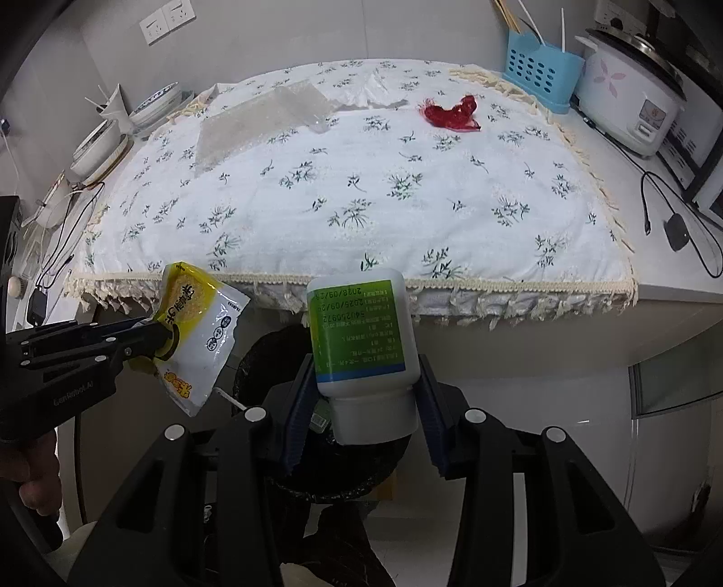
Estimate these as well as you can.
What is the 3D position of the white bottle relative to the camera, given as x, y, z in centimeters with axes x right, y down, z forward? [-0.2, 1.4, 10.1]
